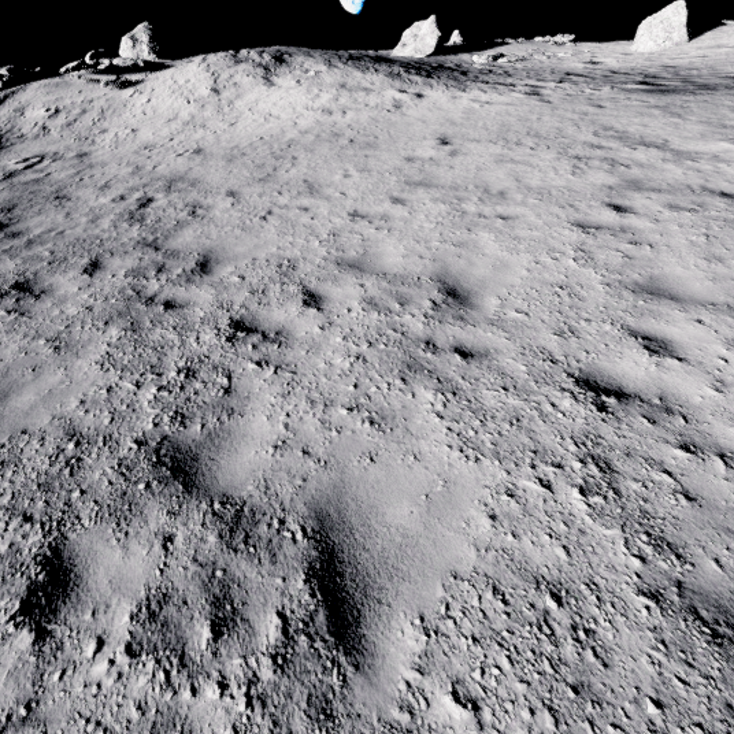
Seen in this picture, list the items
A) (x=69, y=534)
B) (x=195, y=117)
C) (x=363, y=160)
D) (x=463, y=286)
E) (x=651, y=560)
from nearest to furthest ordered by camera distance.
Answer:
1. (x=651, y=560)
2. (x=69, y=534)
3. (x=463, y=286)
4. (x=363, y=160)
5. (x=195, y=117)

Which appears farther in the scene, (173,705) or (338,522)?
(338,522)

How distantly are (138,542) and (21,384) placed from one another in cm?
285

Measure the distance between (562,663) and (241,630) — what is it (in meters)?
1.89

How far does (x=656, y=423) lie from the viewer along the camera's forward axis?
3.93 meters

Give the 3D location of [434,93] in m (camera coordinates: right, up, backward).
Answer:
(2.95, 11.98, -18.76)

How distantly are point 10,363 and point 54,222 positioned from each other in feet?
19.6

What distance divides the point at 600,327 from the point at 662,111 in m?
12.2

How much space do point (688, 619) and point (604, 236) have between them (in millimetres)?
5878

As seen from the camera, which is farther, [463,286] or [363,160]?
[363,160]

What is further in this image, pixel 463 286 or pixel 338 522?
pixel 463 286

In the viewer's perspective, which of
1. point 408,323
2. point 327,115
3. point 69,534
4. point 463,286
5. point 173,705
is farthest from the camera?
point 327,115

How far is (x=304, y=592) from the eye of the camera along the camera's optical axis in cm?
293

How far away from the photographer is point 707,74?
18.3 metres

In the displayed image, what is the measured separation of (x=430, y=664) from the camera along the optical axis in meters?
2.58

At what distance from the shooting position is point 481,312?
5532 mm

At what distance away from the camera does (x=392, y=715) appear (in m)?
2.41

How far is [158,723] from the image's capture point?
7.94 feet

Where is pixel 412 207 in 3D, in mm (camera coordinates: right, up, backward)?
(914, 3215, -8679)

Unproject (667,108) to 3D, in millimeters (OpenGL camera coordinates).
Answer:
(9075, 7826, -13057)

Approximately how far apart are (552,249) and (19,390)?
23.7ft

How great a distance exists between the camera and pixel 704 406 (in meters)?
4.05

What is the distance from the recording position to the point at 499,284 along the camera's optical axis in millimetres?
6051
